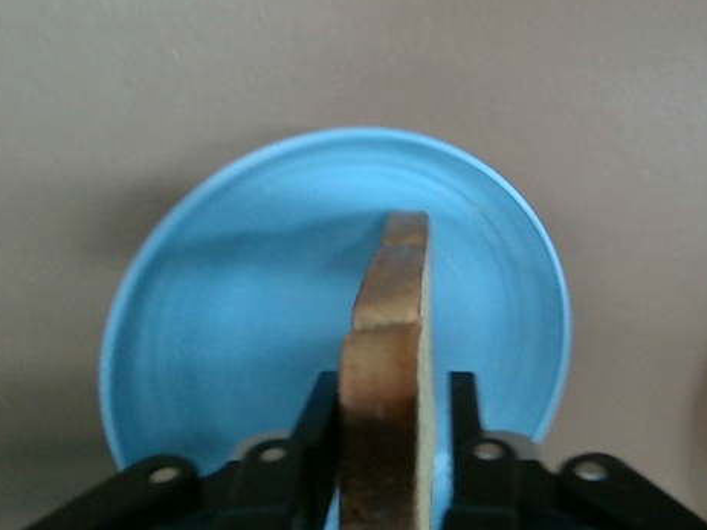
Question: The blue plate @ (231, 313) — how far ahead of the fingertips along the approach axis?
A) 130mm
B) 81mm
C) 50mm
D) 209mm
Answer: B

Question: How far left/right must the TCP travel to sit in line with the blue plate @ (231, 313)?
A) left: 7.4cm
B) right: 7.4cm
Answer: A

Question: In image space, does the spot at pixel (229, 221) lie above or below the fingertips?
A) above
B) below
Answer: A

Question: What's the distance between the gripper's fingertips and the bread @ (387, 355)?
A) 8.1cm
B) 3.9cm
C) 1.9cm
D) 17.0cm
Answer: B

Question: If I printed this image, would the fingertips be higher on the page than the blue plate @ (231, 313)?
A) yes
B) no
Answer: B

